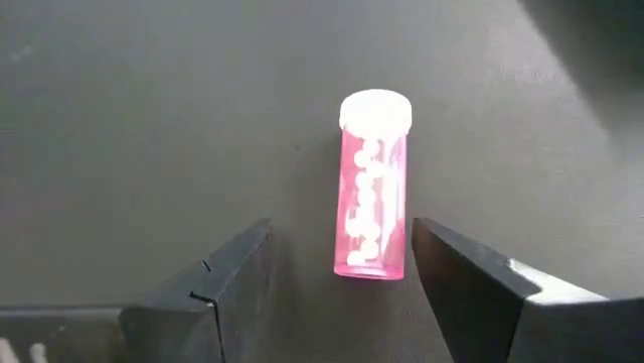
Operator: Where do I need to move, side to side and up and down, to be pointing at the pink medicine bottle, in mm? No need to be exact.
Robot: Right: 6 mm and up: 15 mm.
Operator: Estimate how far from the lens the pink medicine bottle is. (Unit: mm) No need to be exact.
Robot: 104 mm.
